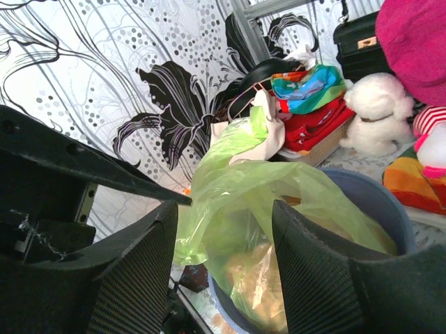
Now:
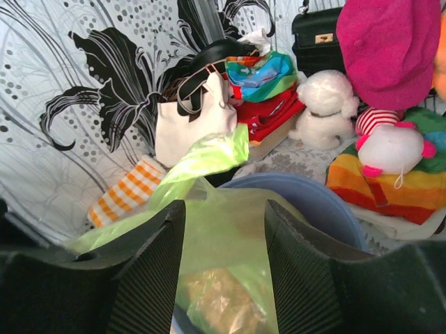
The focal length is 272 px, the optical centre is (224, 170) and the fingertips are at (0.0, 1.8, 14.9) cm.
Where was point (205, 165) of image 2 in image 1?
[231, 148]
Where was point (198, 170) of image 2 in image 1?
[225, 153]
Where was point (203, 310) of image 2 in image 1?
[244, 292]
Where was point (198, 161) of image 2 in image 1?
[225, 144]
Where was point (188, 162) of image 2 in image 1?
[216, 147]
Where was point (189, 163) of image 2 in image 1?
[217, 148]
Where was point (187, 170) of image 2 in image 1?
[214, 154]
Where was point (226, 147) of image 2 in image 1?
[248, 129]
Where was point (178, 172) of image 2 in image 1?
[205, 159]
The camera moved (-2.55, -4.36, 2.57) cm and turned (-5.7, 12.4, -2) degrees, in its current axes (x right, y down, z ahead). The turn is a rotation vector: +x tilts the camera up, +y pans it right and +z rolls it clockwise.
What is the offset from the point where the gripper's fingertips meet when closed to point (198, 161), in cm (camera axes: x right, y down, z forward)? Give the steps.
Same point in image 1: (225, 144)
Lens distortion: small
Without the rotation = (225, 144) rotated by (5.7, -12.4, 2) degrees = (166, 114)
Shift in y = 114 − 161 = -47 px
Pixels from centre = 114 − 170 = -56 px
Depth = (focal length × move down − pixels from centre × move ahead) / shift = (272 × (-4.36) − (-56) × 2.57) / (-47) = (-1185.92 − (-143.92)) / (-47) = -1042 / (-47) = 22.2 cm
Right of the camera = (x − centre x) × depth / focal length = (198 − 224) × 22.2 / 272 = -2.1 cm
Down from the camera = (y − centre y) × depth / focal length = (161 − 170) × 22.2 / 272 = -0.7 cm
Offset = (right, down, depth) − fingertips = (-2.1, -0.7, 22.2) − (0.0, 1.8, 14.9) = (-2.1, -2.5, 7.3) cm
Between the fingers? no
